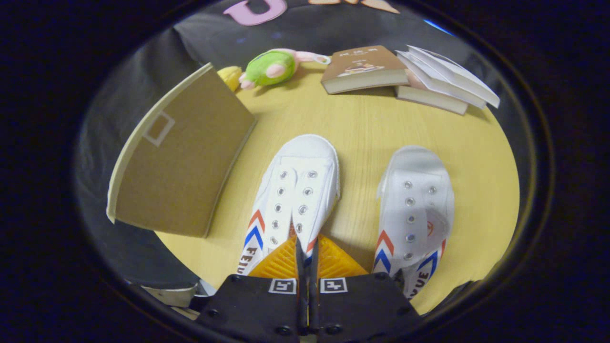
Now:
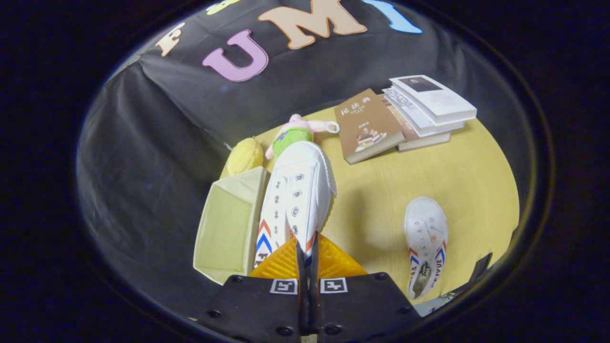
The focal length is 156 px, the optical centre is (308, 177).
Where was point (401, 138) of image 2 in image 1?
[403, 80]
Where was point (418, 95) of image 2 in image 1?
[436, 59]
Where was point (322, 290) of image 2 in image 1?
on the gripper
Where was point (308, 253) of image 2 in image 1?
on the gripper
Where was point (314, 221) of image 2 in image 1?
moved
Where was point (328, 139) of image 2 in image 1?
[313, 75]
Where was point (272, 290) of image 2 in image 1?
on the gripper
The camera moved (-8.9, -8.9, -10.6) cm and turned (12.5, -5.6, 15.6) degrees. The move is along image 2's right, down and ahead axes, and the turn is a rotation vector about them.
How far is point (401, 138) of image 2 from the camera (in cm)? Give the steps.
Same point in image 1: (403, 80)
Lens distortion: too large to triangulate
Depth ~ 31.3 cm
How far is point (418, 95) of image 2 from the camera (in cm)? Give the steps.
Same point in image 1: (436, 59)
Lens distortion: too large to triangulate
Depth ~ 28.8 cm
